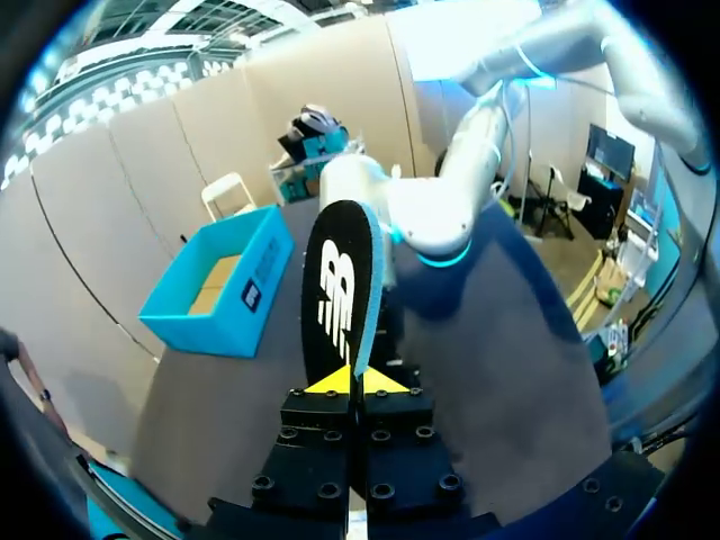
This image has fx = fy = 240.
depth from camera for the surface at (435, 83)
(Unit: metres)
About 1.340 metres
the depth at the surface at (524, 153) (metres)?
About 1.448 metres
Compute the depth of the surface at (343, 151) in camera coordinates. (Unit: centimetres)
About 163.6 centimetres
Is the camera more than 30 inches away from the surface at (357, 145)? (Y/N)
Y
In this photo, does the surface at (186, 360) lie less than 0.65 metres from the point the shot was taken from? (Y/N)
Y
